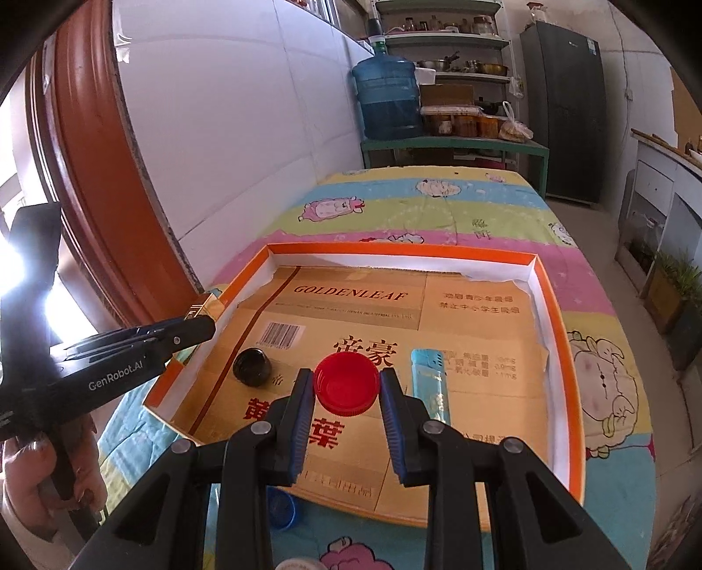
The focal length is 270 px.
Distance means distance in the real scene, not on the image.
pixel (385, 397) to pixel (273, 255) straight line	25.9 centimeters.
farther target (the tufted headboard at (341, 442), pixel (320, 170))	Can't see any tufted headboard.
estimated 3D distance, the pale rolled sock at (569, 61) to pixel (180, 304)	Not in this picture.
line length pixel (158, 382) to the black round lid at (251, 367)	8.5 centimeters.
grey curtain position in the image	Grey curtain not visible.
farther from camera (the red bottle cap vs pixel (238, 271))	Pixel (238, 271).
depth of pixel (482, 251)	23.1 centimeters.
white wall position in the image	(220, 132)
